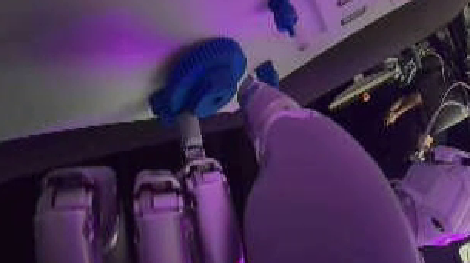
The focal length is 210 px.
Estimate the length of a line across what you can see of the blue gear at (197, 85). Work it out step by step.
Physical size ≈ 7.3 cm
Opposite edges: (163, 120), (238, 45)
Apparent size = √((238 - 163)² + (120 - 45)²) = 106 px
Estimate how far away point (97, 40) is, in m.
0.07
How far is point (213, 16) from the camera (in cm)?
10.3
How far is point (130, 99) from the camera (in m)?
0.14
